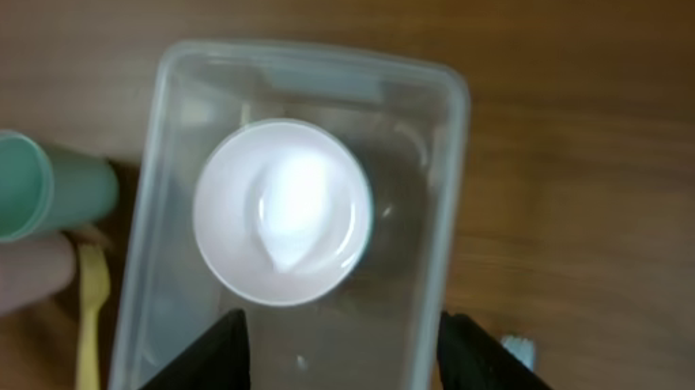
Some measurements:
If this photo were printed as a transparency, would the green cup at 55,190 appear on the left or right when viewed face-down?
right

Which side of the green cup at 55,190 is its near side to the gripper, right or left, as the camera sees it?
right

